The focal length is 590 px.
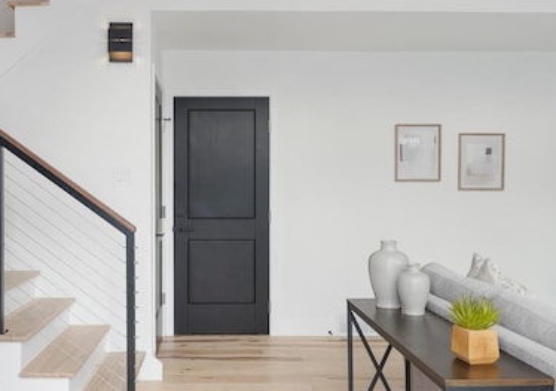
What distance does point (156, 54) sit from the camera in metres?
4.81

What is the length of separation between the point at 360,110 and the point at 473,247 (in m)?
1.68

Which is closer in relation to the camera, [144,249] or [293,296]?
[144,249]

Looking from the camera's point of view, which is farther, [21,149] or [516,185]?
[516,185]

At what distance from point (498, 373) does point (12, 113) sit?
3652 millimetres

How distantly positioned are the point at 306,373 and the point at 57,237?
2084 millimetres

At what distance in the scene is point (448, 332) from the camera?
252 cm

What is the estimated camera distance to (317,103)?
5.59m

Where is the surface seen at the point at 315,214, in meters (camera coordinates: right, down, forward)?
(0.35, 0.19, 5.57)

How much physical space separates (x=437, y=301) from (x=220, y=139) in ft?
9.96

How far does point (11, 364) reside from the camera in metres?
2.88

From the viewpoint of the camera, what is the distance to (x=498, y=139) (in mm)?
5806

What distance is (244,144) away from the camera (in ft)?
18.1

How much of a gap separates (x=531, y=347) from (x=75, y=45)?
352cm

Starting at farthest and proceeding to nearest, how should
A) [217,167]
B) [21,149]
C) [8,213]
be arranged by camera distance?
1. [217,167]
2. [8,213]
3. [21,149]

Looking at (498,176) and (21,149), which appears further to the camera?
(498,176)

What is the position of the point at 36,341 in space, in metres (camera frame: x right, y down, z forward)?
(-1.38, 0.83, 3.18)

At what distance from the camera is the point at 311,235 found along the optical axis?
5555 mm

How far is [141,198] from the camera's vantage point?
4.19 metres

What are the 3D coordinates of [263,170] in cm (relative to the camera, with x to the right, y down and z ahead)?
(-14, -23, 551)

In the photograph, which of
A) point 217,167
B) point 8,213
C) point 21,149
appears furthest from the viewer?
point 217,167

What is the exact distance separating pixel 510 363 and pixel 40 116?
3.49 metres

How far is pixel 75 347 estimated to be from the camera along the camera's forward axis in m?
3.43
